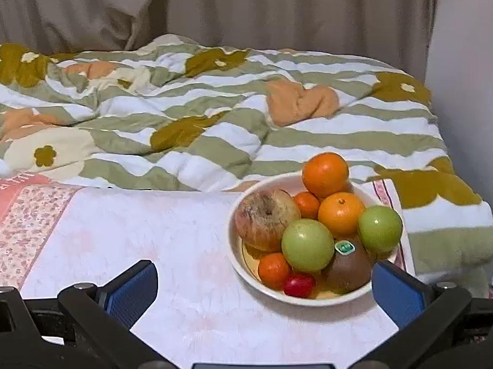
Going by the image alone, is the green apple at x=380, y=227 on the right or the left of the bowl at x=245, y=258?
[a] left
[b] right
b
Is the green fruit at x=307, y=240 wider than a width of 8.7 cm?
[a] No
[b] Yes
a
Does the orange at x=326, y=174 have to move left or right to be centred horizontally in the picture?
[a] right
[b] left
b
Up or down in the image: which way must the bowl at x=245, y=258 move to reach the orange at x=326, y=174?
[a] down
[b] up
b
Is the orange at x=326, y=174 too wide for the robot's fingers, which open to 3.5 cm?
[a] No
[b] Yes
b
